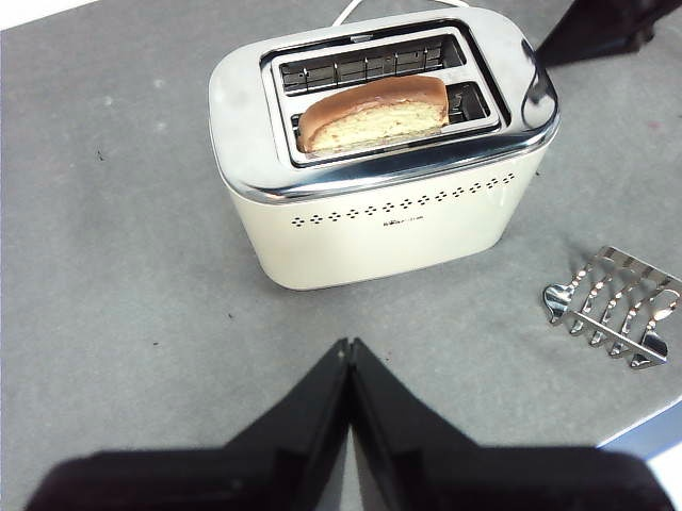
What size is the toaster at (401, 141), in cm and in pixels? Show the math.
Actual span ≈ 23.7 cm
Opposite edges: (223, 180), (557, 108)
Span in the image = √((557 - 223)² + (180 - 108)²) = 342 px
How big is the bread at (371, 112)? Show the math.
Actual span ≈ 10.1 cm
Opposite edges: (300, 129), (446, 96)
Span in the image = √((446 - 300)² + (129 - 96)²) = 150 px
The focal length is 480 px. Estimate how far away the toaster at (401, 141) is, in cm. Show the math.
Depth = focal length · actual span / span in the image = 480 · 23.7 / 342 = 33.3 cm
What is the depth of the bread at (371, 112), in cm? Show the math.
Depth = focal length · actual span / span in the image = 480 · 10.1 / 150 = 32.3 cm
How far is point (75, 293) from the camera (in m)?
0.49
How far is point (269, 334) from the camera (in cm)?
46.2
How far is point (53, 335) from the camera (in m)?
0.47
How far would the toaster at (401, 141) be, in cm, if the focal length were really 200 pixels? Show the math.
Depth = focal length · actual span / span in the image = 200 · 23.7 / 342 = 13.9 cm
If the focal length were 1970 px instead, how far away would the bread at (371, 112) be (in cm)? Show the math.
Depth = focal length · actual span / span in the image = 1970 · 10.1 / 150 = 132.6 cm
